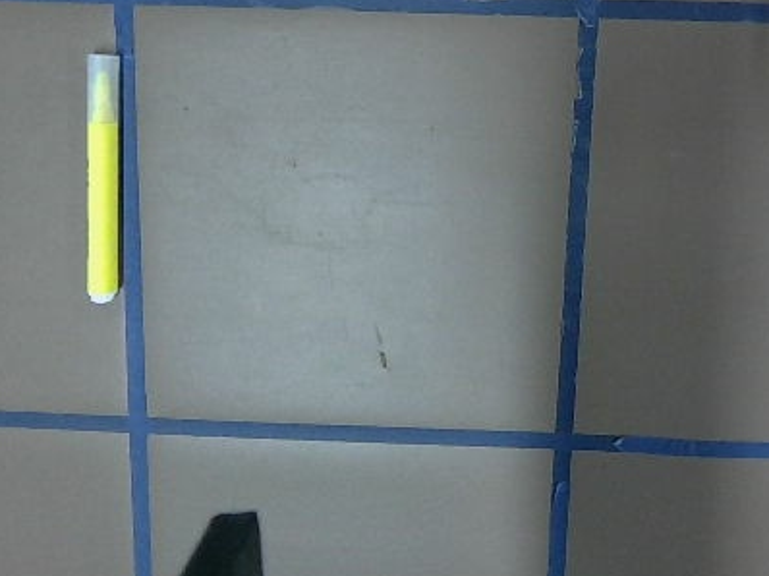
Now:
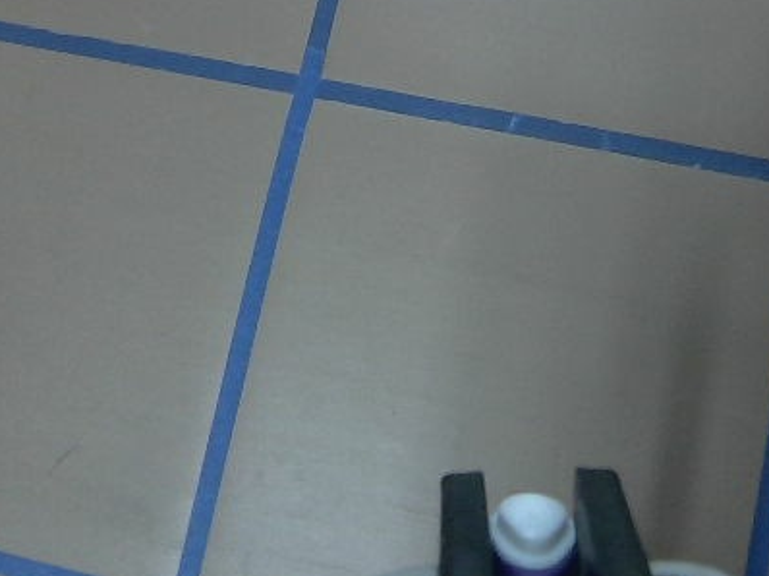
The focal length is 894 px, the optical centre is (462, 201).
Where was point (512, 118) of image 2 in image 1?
out of view
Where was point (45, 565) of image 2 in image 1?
out of view
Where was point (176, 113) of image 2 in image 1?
out of view
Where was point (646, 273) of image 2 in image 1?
out of view
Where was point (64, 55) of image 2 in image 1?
out of view
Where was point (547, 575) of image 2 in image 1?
moved
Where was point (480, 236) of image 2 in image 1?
out of view
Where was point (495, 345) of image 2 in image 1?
out of view
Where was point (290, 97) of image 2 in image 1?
out of view
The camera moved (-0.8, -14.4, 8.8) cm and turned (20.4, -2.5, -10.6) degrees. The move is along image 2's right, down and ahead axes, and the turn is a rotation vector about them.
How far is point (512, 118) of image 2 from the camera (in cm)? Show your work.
Same point in image 1: out of view, so can't triangulate
Estimated depth: about 41.8 cm
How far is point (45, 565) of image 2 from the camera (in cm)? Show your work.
Same point in image 1: out of view, so can't triangulate
Estimated depth: about 39.8 cm
